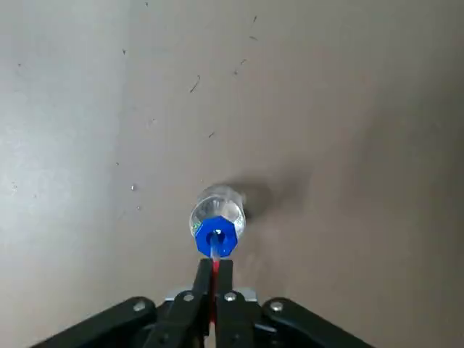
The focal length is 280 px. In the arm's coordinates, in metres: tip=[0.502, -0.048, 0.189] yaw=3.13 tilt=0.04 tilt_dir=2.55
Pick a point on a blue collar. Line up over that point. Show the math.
Blue collar: pixel (216, 236)
Where the gripper would land: (219, 227)
Offset right in the picture ≈ -0.003 m
Offset up in the picture ≈ -0.009 m
Picture right, in the arm's axes = (cos(yaw), sin(yaw)) = (cos(3.13), sin(3.13)) = (-1.000, 0.012)
Picture up, in the arm's axes = (-sin(yaw), cos(yaw)) = (-0.012, -1.000)
Move = offset right × picture right + offset up × picture up = -0.003 × (-1.000, 0.012) + (-0.009) × (-0.012, -1.000) = (0.003, 0.009) m
Target = tip + move = (0.502, -0.048) + (0.003, 0.009) = (0.505, -0.039) m
Length of the move = √(0.003² + 0.009²) = 0.009 m
Lined up before moving (within 0.02 m)? 0.009 < 0.02, so yes
